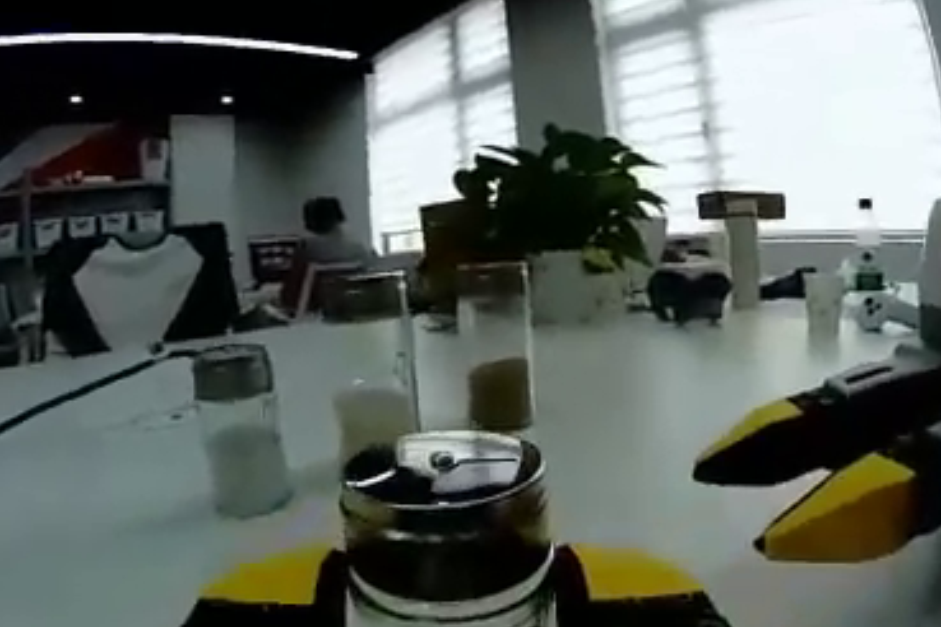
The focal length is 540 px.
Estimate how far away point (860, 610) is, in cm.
13.1
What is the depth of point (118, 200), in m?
4.115
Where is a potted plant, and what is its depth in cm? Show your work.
Location: (559, 210)
Endpoints: (475, 251), (656, 196)
Apparent size = √((656 - 475)² + (251 - 196)²) = 189 px
Actual size ≈ 35.6 cm
Depth = focal length × actual size / apparent size = 540 × 35.6 / 189 = 101.7 cm
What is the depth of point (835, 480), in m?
0.119
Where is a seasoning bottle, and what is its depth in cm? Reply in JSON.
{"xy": [238, 406], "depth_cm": 25.5}
